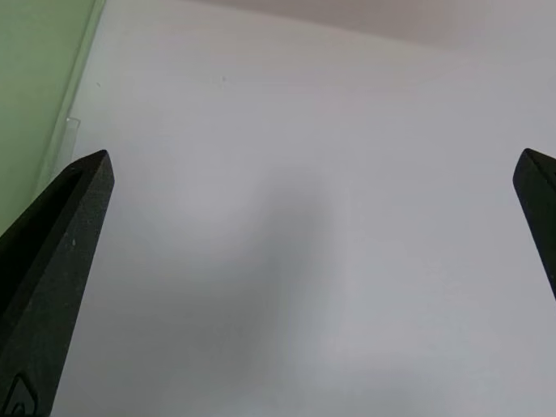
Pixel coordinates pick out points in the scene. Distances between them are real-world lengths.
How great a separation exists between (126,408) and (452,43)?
25.7 centimetres

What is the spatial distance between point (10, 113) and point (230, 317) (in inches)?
5.37

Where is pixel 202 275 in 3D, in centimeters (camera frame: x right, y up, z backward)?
(-3.3, -2.9, -22.9)

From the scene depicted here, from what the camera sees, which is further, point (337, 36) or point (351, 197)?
point (337, 36)

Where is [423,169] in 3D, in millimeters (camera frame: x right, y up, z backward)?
(74, 20, -269)

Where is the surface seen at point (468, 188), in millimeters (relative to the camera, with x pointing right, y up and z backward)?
(97, 11, -270)

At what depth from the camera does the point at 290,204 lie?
0.249 metres

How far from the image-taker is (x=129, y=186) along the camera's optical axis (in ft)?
0.778

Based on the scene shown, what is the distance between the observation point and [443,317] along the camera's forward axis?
24.2 centimetres

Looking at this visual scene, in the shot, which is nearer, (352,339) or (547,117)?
(352,339)

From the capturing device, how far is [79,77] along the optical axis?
250mm

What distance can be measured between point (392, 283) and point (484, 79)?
0.453 ft

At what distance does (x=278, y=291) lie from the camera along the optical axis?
0.762 feet

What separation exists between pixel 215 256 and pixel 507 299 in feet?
0.457

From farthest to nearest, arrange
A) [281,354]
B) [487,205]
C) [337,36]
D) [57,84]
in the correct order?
[337,36]
[487,205]
[57,84]
[281,354]

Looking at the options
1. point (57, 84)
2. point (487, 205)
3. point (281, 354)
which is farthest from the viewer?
point (487, 205)

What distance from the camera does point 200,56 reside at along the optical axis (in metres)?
0.270

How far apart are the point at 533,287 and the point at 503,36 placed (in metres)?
0.154

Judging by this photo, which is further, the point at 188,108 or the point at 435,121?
the point at 435,121

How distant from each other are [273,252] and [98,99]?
4.40 inches

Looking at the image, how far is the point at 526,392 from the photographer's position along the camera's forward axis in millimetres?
237

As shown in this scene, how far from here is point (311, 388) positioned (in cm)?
22.1

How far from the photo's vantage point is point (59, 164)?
23.4cm
